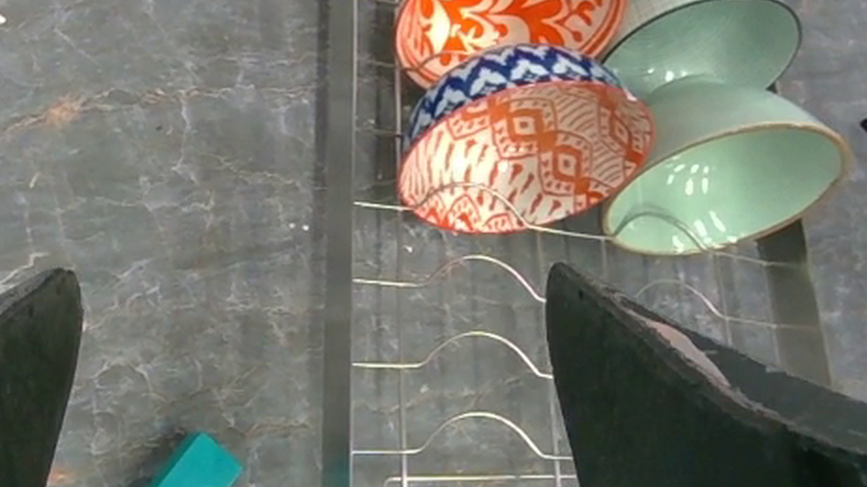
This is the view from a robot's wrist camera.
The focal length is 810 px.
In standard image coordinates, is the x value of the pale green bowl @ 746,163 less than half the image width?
no

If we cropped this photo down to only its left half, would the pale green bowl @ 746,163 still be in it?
no

